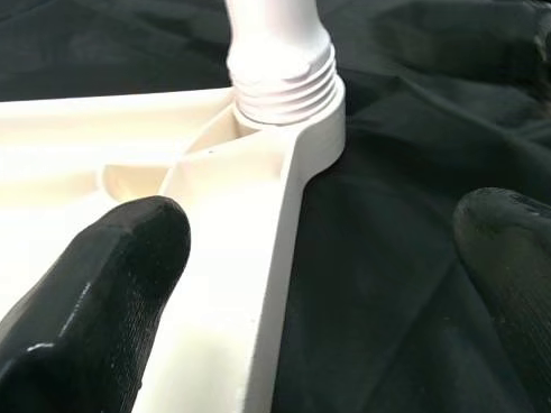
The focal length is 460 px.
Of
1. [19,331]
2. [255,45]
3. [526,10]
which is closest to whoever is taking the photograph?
[19,331]

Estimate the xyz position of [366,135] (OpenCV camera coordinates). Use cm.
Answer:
(4.5, -3.6, 22.7)

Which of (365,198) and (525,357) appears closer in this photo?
(525,357)

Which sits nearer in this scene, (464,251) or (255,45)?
(464,251)

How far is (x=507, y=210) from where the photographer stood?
0.080 metres

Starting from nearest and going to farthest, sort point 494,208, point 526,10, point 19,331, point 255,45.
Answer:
point 19,331 → point 494,208 → point 526,10 → point 255,45

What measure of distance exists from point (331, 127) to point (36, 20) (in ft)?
1.136

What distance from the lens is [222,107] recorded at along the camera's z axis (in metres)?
0.210

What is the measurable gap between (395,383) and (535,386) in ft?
0.263

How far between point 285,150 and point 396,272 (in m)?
0.065

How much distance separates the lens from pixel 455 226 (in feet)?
0.339

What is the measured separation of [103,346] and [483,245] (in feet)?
0.222

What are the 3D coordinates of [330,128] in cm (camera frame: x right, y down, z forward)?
(2.4, -3.4, 19.6)

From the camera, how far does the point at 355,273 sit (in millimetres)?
176

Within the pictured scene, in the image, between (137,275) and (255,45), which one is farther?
(255,45)

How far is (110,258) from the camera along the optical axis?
0.070 m

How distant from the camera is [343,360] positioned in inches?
6.11

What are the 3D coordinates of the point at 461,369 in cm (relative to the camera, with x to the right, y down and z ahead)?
(5.9, 5.2, 14.6)

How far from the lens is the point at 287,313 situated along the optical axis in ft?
0.544

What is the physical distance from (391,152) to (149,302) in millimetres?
161

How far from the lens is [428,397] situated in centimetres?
14.3

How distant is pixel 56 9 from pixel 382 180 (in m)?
0.369

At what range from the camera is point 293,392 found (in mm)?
149
